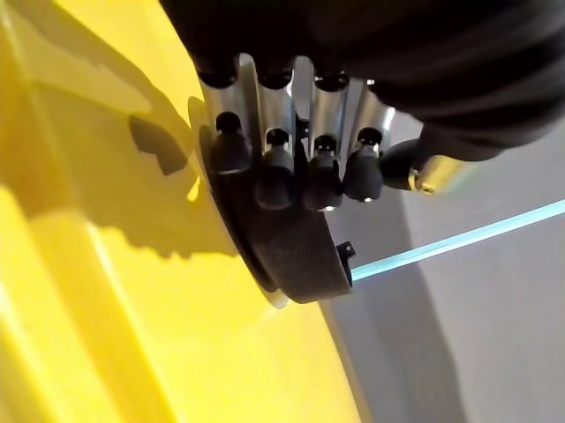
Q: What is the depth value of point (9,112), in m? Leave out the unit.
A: 0.062
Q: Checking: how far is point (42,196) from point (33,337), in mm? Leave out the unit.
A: 38
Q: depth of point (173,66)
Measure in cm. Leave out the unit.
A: 15.5
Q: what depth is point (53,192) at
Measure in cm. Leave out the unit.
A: 6.4
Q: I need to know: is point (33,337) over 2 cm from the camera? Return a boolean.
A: true
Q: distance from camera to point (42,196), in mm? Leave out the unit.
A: 63
